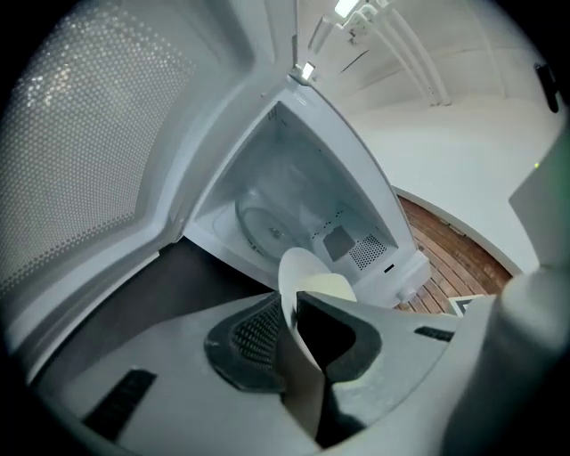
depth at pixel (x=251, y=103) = 0.08 m
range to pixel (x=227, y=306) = 0.08 m
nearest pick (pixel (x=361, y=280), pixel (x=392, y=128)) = Pixel (x=361, y=280)
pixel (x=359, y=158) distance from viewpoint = 0.13 m
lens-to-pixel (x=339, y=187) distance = 0.34 m
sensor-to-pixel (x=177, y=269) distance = 0.14 m
